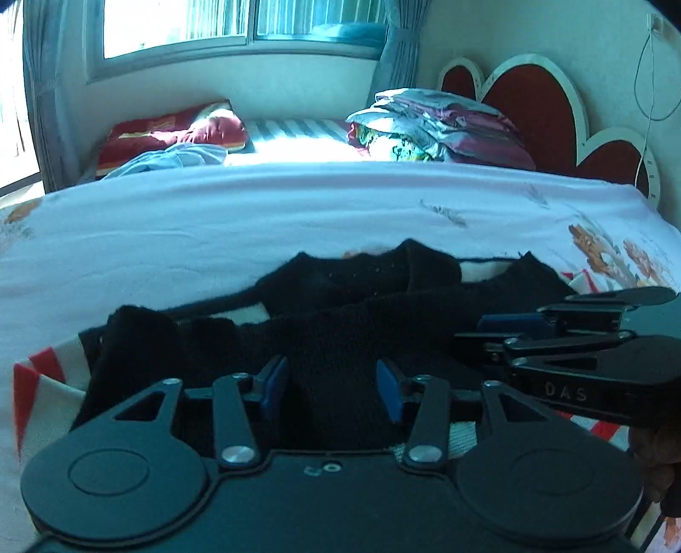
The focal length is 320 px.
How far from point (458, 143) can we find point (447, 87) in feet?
3.60

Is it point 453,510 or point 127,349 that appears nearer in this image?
point 453,510

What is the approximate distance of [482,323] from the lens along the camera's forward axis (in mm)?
186

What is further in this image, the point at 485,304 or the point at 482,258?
the point at 482,258

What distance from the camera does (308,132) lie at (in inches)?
53.49

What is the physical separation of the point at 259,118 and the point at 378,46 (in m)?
0.83

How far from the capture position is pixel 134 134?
3.389 feet

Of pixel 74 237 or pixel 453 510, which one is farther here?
pixel 74 237

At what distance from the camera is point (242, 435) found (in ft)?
0.22

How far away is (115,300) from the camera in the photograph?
0.19 m

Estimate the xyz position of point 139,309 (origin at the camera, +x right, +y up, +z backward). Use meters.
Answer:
(-0.108, -0.012, -0.153)

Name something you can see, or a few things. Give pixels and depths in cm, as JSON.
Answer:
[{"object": "bed", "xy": [213, 221], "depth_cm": 26.8}, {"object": "red pillow", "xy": [170, 132], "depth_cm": 107.4}]

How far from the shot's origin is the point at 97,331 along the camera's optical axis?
156mm

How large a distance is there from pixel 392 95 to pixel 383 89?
531 mm

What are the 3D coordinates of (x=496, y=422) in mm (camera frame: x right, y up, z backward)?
(41, -34, -68)

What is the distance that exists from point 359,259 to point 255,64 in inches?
63.55

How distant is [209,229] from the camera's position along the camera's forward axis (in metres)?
0.26

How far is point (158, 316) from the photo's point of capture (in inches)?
6.19
